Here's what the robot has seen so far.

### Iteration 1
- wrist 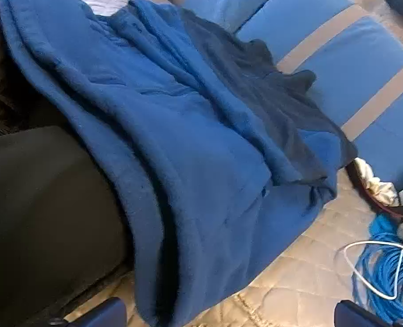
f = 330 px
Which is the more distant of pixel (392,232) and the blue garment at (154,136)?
Pixel (392,232), by depth.

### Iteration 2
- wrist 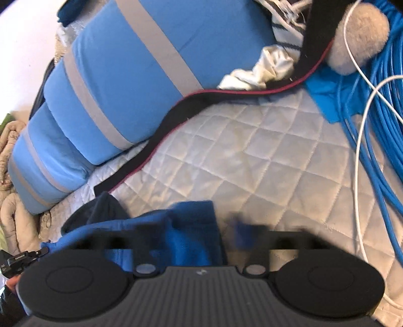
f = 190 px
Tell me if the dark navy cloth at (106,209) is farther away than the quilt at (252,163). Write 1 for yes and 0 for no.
1
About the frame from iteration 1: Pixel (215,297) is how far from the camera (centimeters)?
The camera is 27.9 cm from pixel (215,297).
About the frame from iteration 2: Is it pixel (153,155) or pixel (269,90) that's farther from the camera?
Pixel (153,155) is more distant.
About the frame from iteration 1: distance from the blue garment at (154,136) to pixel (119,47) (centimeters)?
approx 30.0 cm
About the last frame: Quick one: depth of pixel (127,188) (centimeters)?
36.1 cm from the camera.
